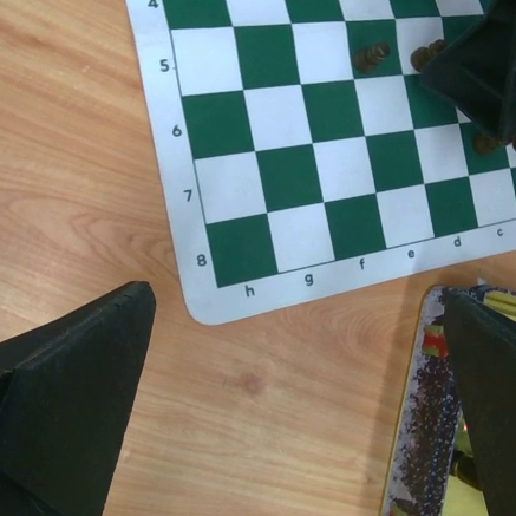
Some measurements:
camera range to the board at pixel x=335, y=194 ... 31.8 cm
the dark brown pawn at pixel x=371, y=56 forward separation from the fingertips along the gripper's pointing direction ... 20.4 cm
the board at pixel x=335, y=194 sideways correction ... 2.2 cm right
